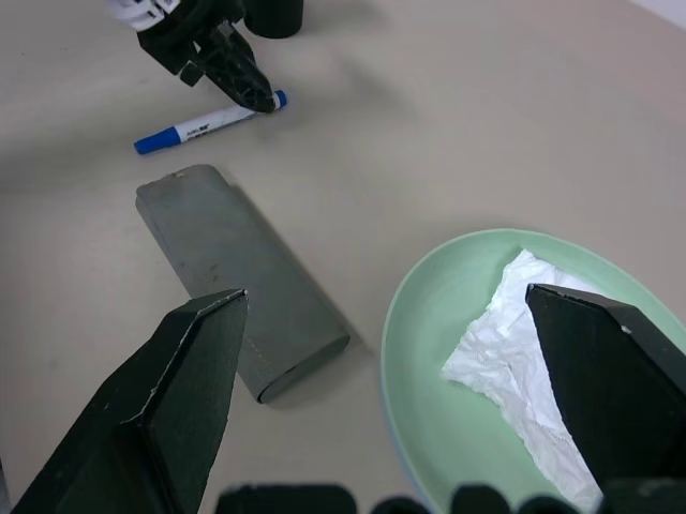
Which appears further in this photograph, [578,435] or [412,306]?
[412,306]

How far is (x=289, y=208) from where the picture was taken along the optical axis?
11.66 inches

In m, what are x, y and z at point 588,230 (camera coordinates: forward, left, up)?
(0.314, -0.187, 0.019)

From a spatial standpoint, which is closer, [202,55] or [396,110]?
[202,55]

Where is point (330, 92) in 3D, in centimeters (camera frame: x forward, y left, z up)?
(37.2, 0.6, 14.5)

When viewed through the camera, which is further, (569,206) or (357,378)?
(569,206)

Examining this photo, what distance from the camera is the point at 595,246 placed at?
1.000 feet

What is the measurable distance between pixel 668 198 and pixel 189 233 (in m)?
0.373

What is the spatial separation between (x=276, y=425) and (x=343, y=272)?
0.099 metres

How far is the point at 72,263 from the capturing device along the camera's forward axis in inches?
10.10

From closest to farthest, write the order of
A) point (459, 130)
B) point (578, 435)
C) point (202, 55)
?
point (578, 435) < point (202, 55) < point (459, 130)

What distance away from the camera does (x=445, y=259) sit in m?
0.265

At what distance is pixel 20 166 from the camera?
0.961 feet

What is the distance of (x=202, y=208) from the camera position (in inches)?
10.64

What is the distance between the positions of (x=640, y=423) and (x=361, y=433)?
0.545 ft

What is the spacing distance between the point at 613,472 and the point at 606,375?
0.054ft

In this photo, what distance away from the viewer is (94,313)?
24.0cm

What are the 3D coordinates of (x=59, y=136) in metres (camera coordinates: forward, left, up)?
(0.312, 0.207, 0.089)

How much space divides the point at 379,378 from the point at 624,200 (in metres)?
0.261

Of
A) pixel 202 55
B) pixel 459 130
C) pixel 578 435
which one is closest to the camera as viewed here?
pixel 578 435

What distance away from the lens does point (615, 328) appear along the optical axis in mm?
72

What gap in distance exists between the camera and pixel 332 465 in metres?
0.207

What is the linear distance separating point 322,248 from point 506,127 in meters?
0.215
